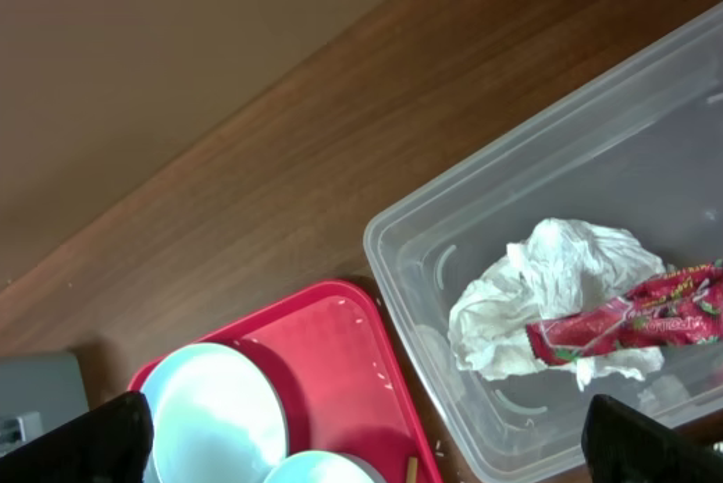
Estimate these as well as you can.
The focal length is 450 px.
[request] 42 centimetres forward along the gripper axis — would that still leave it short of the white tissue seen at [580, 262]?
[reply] nope
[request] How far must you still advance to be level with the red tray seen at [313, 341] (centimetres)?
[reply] In the pointing direction, the distance still to close between the jaws and the red tray seen at [313, 341] is 27.3 centimetres.
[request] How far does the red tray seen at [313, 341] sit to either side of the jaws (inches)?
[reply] The lateral shift required before the jaws line up with the red tray seen at [313, 341] is 2.0 inches left.
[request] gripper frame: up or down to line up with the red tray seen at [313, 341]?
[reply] For pointing at the red tray seen at [313, 341], the required vertical shift in the gripper's own frame is down.
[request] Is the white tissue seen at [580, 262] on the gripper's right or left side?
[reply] In this image, the white tissue seen at [580, 262] sits on the gripper's right.
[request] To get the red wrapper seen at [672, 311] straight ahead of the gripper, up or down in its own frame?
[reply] In the gripper's own frame, the vertical direction toward the red wrapper seen at [672, 311] is down.
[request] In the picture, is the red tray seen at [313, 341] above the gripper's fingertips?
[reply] Yep.
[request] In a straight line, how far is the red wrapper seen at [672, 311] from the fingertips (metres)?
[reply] Measured from the fingertips, the red wrapper seen at [672, 311] is 0.283 metres away.
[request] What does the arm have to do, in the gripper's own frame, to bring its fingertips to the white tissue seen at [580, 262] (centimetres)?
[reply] The fingertips will meet the white tissue seen at [580, 262] after a gripper-frame move of 15.0 centimetres right, 7.0 centimetres down and 21.7 centimetres forward.
